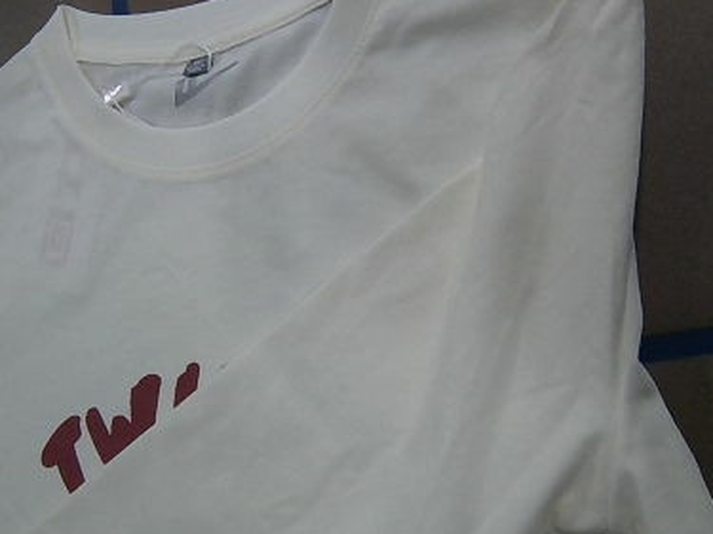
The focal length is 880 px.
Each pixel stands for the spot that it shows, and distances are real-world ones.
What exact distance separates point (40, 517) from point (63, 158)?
186mm

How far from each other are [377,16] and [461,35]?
0.04 metres

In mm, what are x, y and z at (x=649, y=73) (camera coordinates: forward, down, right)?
(346, -75, 113)

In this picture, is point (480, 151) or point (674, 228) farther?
point (480, 151)

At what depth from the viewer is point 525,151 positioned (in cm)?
34.3

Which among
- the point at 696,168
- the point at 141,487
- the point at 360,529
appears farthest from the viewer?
the point at 141,487

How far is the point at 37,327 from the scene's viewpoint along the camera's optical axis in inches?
17.92

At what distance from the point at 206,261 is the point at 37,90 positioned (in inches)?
5.85

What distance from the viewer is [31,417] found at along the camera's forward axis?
1.474 feet

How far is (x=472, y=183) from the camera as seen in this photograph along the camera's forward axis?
37.0 centimetres

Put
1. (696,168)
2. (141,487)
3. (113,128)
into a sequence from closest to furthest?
(696,168)
(141,487)
(113,128)

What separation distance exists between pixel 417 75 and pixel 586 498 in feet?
0.62

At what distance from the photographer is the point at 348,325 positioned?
380 millimetres

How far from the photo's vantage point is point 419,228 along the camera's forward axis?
1.233 ft

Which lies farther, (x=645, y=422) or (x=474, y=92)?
(x=474, y=92)

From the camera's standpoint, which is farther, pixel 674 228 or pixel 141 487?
pixel 141 487

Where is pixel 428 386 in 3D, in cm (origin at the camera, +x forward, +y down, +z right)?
(35.6, 4.9, 2.9)

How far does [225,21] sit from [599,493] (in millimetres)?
275

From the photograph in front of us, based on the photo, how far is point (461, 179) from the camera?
372 mm

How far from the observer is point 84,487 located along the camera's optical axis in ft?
1.41

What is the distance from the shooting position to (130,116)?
44.6 cm

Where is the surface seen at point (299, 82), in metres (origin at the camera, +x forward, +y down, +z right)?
(0.409, -0.085, -0.026)

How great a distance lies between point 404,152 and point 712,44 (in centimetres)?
12.7
